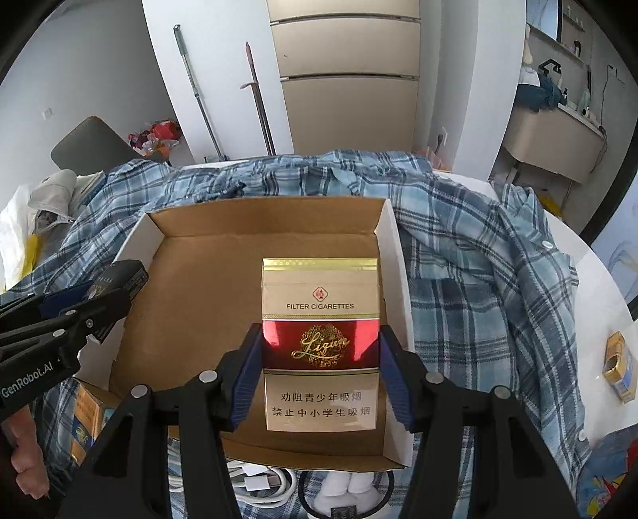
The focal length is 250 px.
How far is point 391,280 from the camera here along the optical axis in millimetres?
161

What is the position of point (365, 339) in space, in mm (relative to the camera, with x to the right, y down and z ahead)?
(21, 33, 108)

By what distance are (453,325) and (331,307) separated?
0.367 feet

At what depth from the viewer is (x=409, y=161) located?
282mm

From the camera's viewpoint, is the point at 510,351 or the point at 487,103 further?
the point at 487,103

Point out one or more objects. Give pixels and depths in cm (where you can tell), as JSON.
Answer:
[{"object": "small gold box", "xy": [618, 363]}, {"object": "red bag", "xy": [610, 479]}, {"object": "red-and-gold cigarette carton", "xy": [321, 331], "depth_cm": 10.8}, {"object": "shallow cardboard box", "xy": [255, 232], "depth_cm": 22.4}, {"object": "blue plaid shirt", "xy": [479, 248], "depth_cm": 17.7}]

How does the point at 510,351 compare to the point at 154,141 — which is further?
the point at 154,141

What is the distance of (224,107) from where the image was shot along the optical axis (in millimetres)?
1258

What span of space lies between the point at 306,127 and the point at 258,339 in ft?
3.30

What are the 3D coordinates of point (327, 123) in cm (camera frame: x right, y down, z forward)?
(3.9, -58.2, 88.2)

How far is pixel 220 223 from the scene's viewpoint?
218 millimetres

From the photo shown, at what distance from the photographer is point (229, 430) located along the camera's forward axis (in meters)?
0.06

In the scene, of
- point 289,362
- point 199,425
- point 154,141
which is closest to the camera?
point 199,425

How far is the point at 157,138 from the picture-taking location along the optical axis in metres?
1.97

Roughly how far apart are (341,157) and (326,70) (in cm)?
72.1

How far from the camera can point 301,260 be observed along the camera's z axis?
4.37 inches

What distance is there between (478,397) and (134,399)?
117 mm

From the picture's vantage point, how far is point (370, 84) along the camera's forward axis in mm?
708
